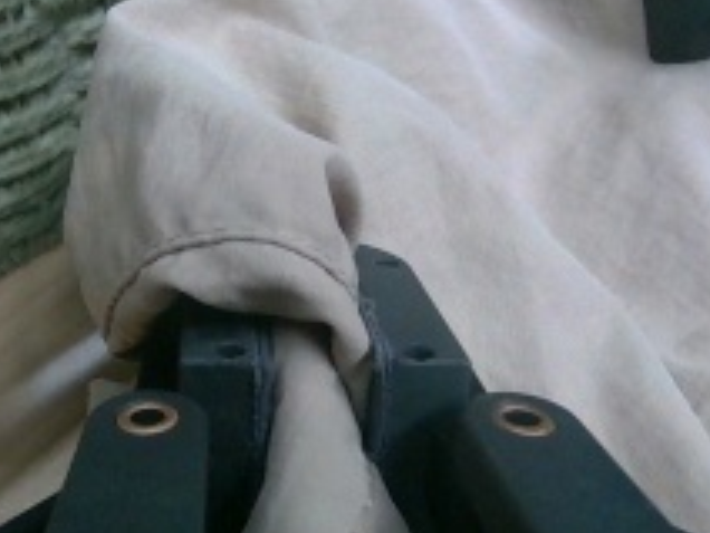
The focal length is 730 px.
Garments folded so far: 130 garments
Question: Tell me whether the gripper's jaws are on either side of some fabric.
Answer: Yes, fabric runs between the two dark jaws.

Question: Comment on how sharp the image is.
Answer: Soft and slightly blurry

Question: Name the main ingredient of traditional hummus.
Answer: Chickpeas

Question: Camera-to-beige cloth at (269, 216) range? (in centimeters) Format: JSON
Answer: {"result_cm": 8.9}

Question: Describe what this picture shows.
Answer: A dark two-jawed gripper is closing around a fold of pale beige fabric with a stitched hem, with a green textured material in the upper left corner.

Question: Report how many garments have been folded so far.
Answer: So far, 130 garments have been folded.

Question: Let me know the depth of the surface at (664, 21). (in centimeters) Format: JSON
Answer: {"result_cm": 20.3}

